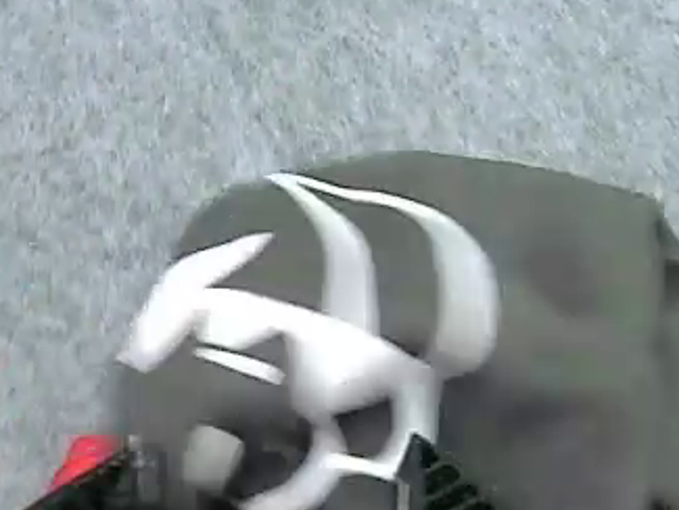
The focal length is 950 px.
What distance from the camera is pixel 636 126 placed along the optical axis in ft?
1.039

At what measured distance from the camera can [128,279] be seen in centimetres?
28.3

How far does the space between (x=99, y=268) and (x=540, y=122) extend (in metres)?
0.146

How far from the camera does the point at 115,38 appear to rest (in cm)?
30.7

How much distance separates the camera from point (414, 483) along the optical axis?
12.1 cm

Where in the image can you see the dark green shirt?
[563,339]

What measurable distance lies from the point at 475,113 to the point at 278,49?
0.217ft

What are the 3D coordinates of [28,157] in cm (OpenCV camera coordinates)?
(-9.7, -3.1, 29.1)

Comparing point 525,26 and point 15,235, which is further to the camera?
point 525,26

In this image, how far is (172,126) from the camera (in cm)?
30.0

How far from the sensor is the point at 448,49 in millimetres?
320

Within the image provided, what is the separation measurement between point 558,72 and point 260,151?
9.9 cm

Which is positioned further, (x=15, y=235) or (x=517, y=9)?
(x=517, y=9)

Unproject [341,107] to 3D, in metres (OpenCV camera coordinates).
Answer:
(0.000, -0.047, 0.309)

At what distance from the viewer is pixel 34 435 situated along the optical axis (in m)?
0.265

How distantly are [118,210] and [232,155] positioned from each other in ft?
0.132

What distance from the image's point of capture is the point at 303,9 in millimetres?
318
